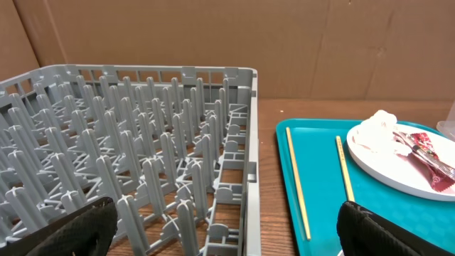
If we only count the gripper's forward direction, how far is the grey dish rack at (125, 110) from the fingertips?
approx. 30.5 cm
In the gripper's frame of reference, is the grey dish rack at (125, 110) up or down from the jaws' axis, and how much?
7.7 cm down
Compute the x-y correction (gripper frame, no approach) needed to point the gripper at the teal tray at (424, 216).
24.2 cm to the right, 15.0 cm down
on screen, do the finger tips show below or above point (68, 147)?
below
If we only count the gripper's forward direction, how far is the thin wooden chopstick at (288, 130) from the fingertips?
approx. 33.0 cm
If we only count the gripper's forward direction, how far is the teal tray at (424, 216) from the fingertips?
approx. 13.6 cm
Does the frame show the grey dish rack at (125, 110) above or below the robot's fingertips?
above
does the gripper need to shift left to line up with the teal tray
no
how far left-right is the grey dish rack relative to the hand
18.0 cm to the left
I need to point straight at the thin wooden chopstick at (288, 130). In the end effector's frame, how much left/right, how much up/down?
11.6 cm to the right, 12.8 cm down
